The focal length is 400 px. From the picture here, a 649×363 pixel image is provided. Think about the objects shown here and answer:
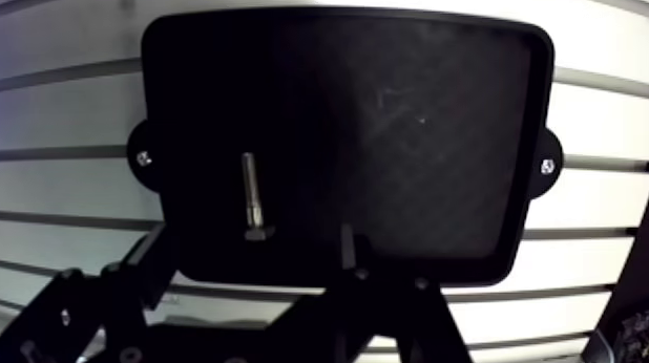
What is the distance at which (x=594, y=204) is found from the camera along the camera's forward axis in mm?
216

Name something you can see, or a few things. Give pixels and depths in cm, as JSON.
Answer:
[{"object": "bolt", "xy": [253, 199], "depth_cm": 20.8}, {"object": "tray", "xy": [397, 121], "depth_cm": 19.8}]

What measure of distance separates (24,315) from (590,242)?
30.6 cm

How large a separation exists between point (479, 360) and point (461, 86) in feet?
0.701

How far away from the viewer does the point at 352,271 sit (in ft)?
0.410

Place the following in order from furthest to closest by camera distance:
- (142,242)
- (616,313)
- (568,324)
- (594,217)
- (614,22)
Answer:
(616,313) > (568,324) > (594,217) > (614,22) > (142,242)

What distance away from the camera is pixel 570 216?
8.67 inches

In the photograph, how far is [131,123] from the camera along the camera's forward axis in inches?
8.18

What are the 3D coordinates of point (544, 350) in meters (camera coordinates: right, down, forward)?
(0.180, 0.137, 0.272)

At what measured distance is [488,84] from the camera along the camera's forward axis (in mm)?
187

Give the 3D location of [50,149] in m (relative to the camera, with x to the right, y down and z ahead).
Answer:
(-0.180, -0.022, 0.220)

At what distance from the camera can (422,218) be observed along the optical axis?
0.718ft

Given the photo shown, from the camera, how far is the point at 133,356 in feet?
0.258

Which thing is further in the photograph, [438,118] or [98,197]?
[98,197]

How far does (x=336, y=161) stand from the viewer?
0.680 feet

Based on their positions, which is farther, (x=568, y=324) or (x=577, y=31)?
(x=568, y=324)

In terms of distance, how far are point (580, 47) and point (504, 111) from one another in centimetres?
6.0

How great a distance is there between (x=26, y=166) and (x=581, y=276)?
15.63 inches
